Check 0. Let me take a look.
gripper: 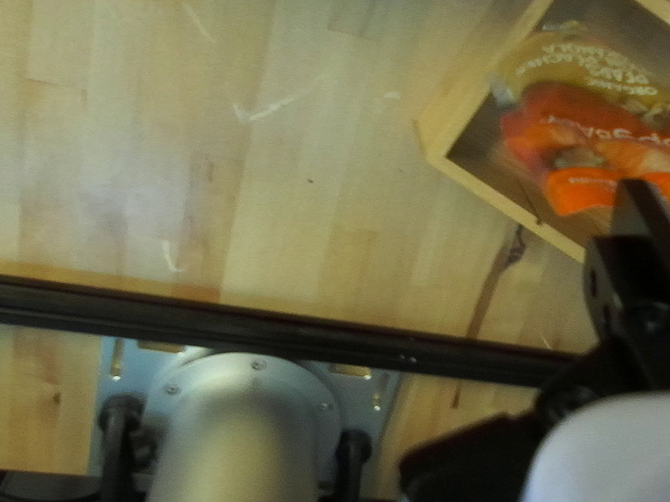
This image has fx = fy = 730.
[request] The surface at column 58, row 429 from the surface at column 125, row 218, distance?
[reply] 166 millimetres
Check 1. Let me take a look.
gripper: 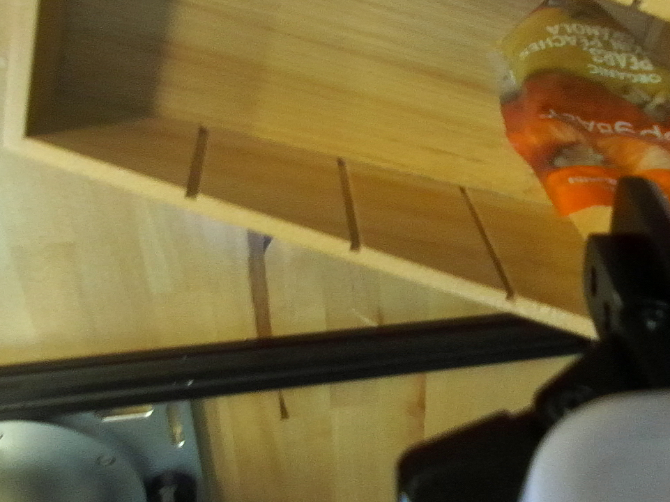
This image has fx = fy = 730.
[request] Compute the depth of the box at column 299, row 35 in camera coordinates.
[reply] 307 millimetres
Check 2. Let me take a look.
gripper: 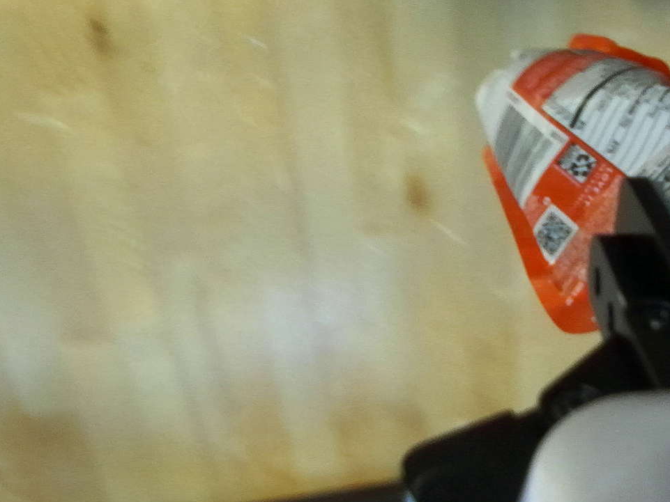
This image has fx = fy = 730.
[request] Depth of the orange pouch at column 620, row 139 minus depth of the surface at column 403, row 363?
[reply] -260 millimetres
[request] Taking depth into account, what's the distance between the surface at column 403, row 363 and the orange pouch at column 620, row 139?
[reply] 279 millimetres
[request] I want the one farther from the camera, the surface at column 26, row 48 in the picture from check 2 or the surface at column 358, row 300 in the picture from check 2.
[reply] The surface at column 358, row 300 in the picture from check 2
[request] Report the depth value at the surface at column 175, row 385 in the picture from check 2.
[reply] 443 millimetres
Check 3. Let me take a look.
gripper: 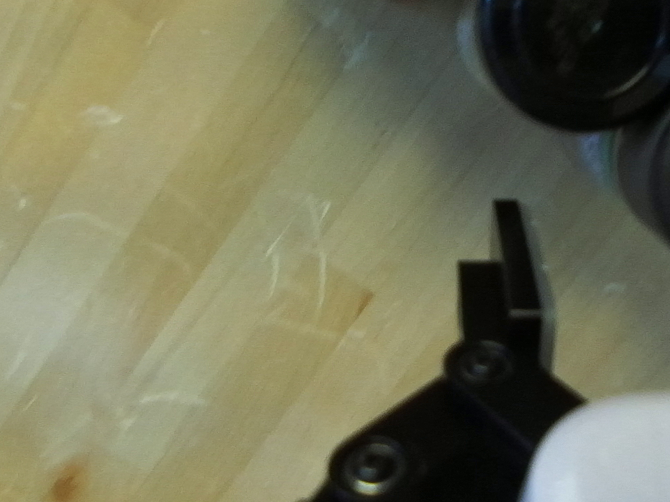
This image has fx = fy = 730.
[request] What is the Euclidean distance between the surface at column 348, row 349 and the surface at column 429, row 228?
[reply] 56 millimetres
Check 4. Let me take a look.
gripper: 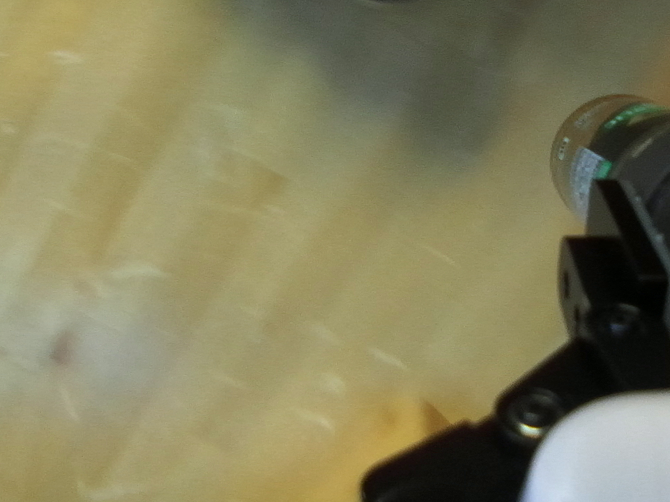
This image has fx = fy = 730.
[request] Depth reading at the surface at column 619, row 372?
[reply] 107 millimetres
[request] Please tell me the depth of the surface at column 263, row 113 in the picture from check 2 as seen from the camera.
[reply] 374 millimetres
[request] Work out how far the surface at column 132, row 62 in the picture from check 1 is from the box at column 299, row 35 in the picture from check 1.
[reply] 68 millimetres
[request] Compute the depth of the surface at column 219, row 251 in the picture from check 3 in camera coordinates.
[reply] 276 millimetres
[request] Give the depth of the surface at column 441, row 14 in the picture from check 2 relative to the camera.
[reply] 351 millimetres
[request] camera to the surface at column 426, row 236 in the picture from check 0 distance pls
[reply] 449 millimetres
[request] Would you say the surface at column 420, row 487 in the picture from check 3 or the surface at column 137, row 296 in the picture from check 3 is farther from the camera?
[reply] The surface at column 137, row 296 in the picture from check 3
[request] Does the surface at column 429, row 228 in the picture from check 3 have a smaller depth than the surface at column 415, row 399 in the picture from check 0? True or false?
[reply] True
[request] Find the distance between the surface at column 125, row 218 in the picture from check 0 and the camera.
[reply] 438 millimetres
